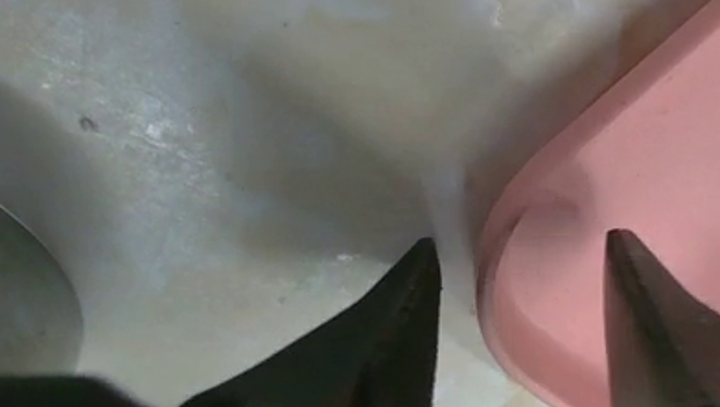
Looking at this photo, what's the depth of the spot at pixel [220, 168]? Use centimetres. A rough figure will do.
14 centimetres
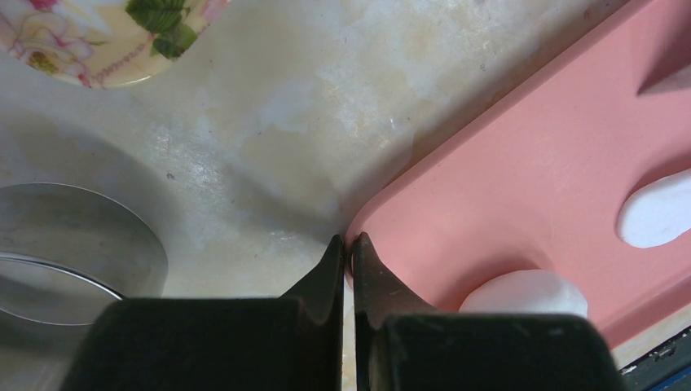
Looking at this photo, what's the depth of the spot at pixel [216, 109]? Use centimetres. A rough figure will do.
11 centimetres
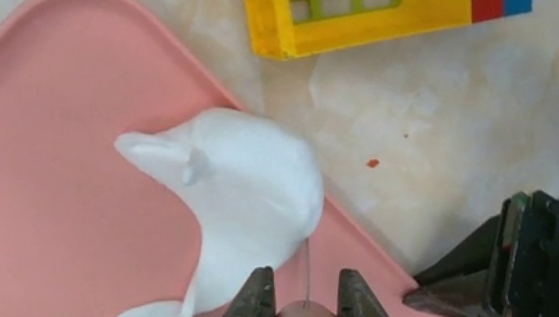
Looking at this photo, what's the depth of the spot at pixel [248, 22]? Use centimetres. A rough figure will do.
27 centimetres
